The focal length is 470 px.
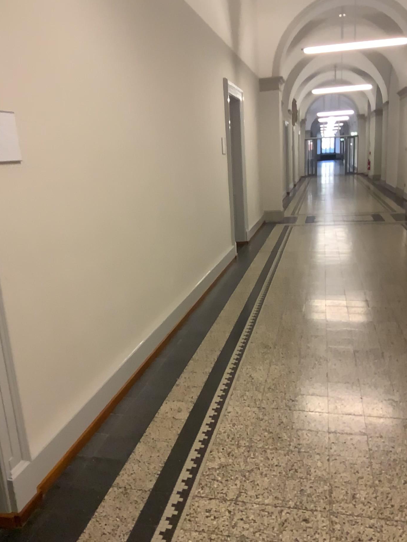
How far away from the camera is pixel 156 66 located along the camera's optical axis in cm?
385

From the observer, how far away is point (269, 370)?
11.0 feet

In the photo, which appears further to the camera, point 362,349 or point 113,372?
point 362,349

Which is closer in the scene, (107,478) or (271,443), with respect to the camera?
(107,478)

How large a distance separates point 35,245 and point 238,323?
2.41 m

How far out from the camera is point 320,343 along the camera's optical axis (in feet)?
12.3

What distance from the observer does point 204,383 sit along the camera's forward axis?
3.20 m

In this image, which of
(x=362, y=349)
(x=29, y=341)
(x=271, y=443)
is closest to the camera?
(x=29, y=341)

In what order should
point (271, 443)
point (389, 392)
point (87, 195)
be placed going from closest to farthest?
1. point (271, 443)
2. point (87, 195)
3. point (389, 392)

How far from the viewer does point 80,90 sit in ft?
8.63

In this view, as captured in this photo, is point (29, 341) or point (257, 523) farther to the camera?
point (29, 341)

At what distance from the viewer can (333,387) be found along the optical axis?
3.04 metres

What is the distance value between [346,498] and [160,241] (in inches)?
97.1

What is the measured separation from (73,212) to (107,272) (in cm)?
53

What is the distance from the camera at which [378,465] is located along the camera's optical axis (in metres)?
2.27

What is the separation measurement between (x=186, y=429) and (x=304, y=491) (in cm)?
78

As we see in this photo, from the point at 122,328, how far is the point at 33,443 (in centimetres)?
111

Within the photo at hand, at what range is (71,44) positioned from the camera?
2537 millimetres

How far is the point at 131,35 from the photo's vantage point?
10.9ft

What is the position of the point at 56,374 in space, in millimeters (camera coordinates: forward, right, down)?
(2422, -758, 532)

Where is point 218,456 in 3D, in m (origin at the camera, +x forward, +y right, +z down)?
(2.42, 0.08, 0.95)

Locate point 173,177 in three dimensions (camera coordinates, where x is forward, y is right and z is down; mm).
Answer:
(4290, -272, -860)

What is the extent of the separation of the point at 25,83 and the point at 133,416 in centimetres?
190
